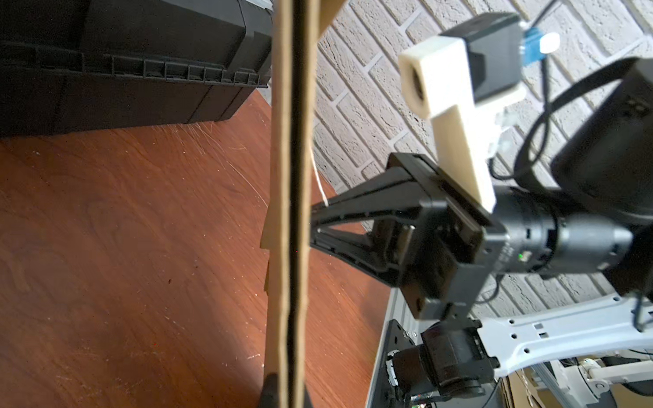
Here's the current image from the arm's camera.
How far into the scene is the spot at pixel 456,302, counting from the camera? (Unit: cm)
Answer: roughly 18.2 cm
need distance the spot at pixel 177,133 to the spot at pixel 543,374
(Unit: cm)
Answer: roughly 136.8 cm
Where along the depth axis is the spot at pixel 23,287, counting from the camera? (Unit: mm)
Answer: roughly 197 mm
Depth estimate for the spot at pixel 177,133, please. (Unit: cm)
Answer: roughly 40.4 cm
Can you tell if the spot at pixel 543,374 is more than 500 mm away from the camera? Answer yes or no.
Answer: yes
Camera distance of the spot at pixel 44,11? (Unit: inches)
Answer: roughly 7.2 in
